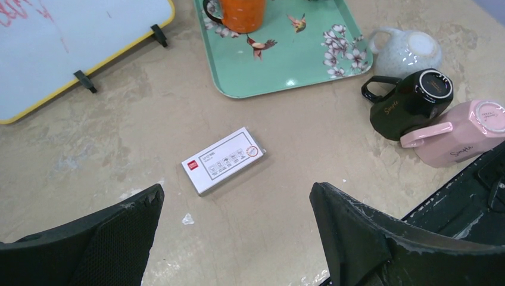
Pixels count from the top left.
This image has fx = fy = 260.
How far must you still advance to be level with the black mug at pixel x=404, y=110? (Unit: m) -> Still 0.211 metres.
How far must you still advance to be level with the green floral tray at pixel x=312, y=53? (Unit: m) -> Still 0.386 metres.
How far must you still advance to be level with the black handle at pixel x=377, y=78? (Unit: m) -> Still 0.279 metres.
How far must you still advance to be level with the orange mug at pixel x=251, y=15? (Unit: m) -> Still 0.409 metres.
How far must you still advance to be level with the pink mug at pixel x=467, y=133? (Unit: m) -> Still 0.166 metres.
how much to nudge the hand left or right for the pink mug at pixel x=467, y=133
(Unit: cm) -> 29.9 centimetres right.
